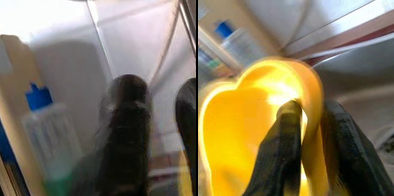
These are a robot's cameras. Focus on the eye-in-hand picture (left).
| closer to camera (the green-filled bottle at [50, 152] vs the spot at [114, 91]) | spot at [114, 91] |
| the tap at [190, 23] depth value (m) | 0.483 |
| proximity winner the spot at [18, 44] vs the spot at [63, 4] | spot at [18, 44] |
| depth to the spot at [85, 55] (m) | 0.548 |
| depth reading for the spot at [158, 11] (m) | 0.508 |
| camera range to the spot at [17, 174] (m) | 0.407 |
| distance camera to the spot at [28, 179] (m) | 0.406 |
| range the green-filled bottle at [50, 152] to the tap at [190, 23] (m) | 0.304 |
